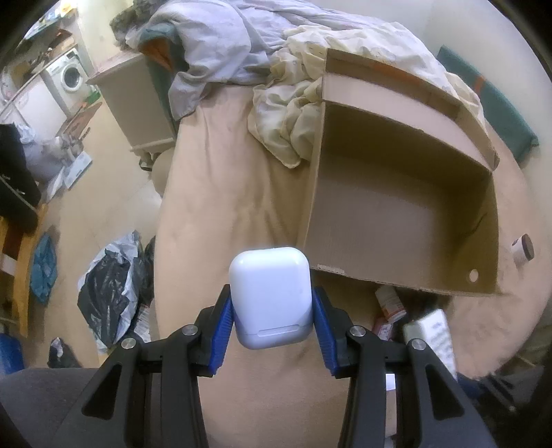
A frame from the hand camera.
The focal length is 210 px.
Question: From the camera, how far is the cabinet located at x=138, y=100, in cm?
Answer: 54.4 cm.

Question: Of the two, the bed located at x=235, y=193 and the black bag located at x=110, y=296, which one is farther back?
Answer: The black bag.

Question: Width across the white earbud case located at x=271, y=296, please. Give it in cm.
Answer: 4.1 cm.

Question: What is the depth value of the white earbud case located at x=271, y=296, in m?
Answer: 0.101 m.

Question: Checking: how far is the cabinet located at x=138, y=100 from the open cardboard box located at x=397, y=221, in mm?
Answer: 868 mm.

